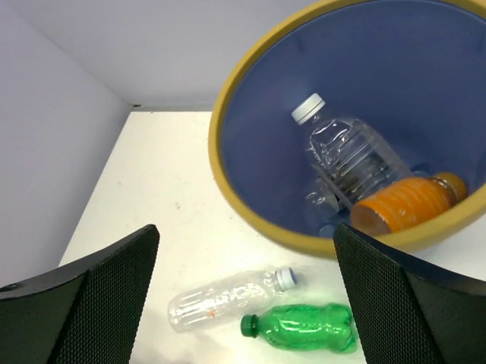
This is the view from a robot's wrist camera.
<question>In the approach direction, what's the distance between the fingertips and the green bottle at (308, 327), in mm? Just the number.</question>
<answer>25</answer>
<question>How far should I advance the hand so its fingertips are level with the orange bottle at (402, 204), in mm? Just the number.</question>
<answer>71</answer>
<question>Should the hand be moved left or right to match up with the orange bottle at (402, 204)?</question>
<answer>right</answer>
<question>Is the green bottle at (308, 327) left or right of the robot hand?</question>
<answer>right</answer>
